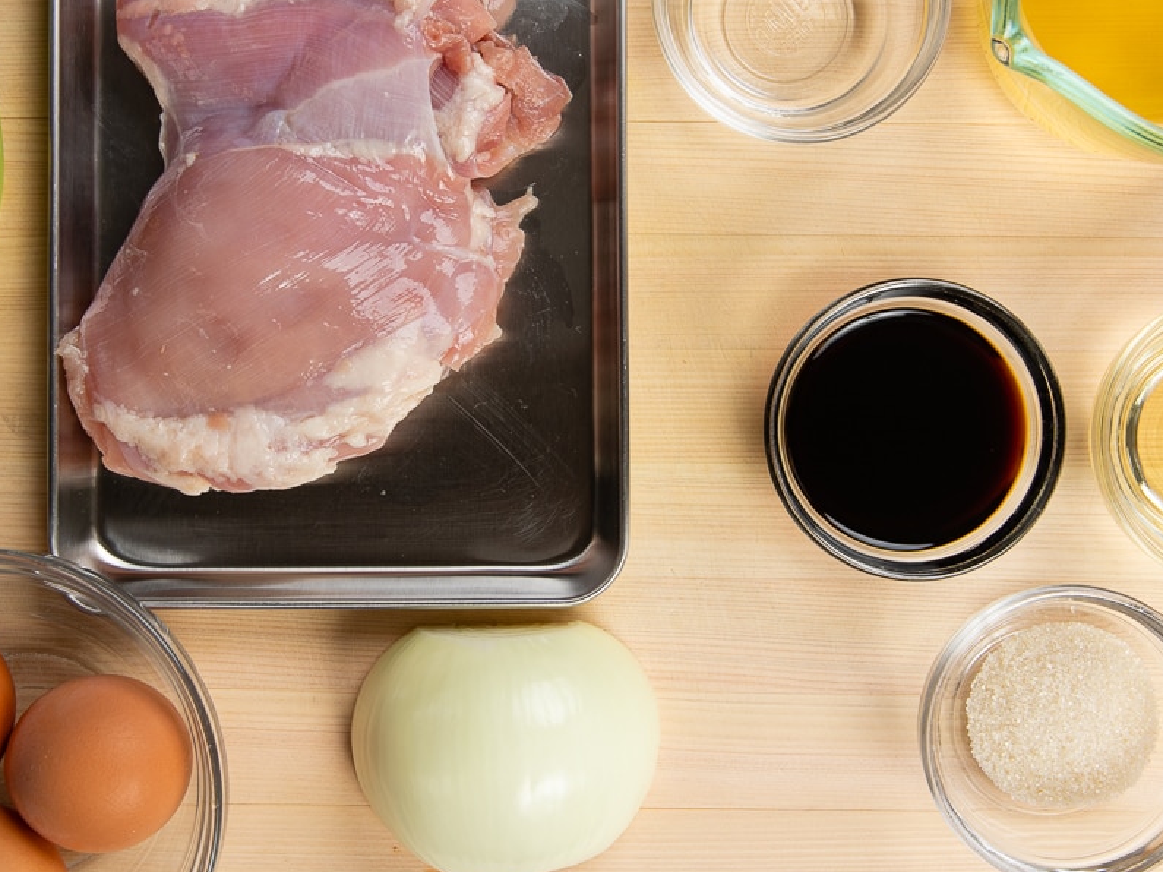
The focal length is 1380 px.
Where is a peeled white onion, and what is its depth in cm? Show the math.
Pixel: (506, 745)
Opposite edges: (353, 752), (654, 738)
Apparent size = sqrt((654 - 353)^2 + (752 - 738)^2) = 301 px
True size: about 7.3 cm
Depth = focal length * true size / apparent size = 1380 * 7.3 / 301 = 33.5 cm
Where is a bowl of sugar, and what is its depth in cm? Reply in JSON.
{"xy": [1071, 735], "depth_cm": 33.8}
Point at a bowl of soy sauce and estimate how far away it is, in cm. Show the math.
Pixel: (916, 429)
Opposite edges: (843, 299), (989, 559)
Apparent size = sqrt((989 - 843)^2 + (559 - 299)^2) = 298 px
True size: about 7.3 cm
Depth = focal length * true size / apparent size = 1380 * 7.3 / 298 = 33.8 cm
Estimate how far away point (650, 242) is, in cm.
35.5
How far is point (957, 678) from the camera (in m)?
0.346
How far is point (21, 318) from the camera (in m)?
0.353
